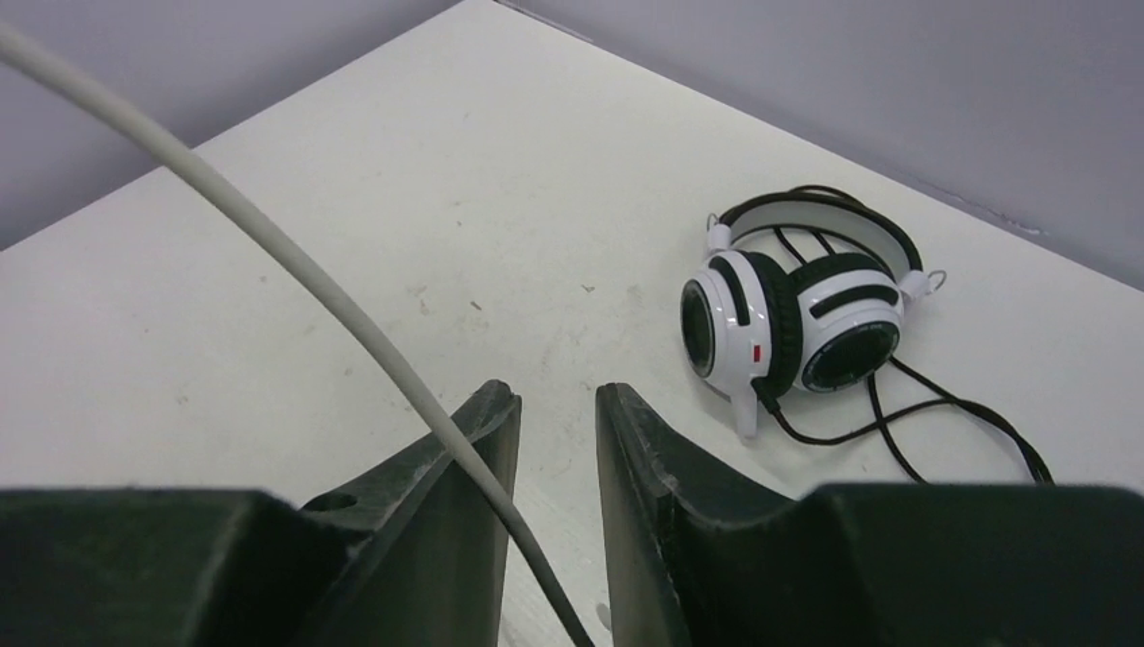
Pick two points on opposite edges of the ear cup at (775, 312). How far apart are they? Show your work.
Actual size ≈ 8.5 cm
Edges: (764, 254), (790, 388)
Size in pixels = √((790 - 764)² + (388 - 254)²) = 136 px
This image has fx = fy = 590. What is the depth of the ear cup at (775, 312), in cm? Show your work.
Distance from the camera = focal length · actual size / size in pixels = 590 · 8.5 / 136 = 36.9 cm
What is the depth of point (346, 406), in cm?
43.1
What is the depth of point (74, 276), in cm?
52.2
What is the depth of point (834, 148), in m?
0.576
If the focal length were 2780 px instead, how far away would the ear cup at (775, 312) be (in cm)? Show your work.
Distance from the camera = focal length · actual size / size in pixels = 2780 · 8.5 / 136 = 173.8 cm
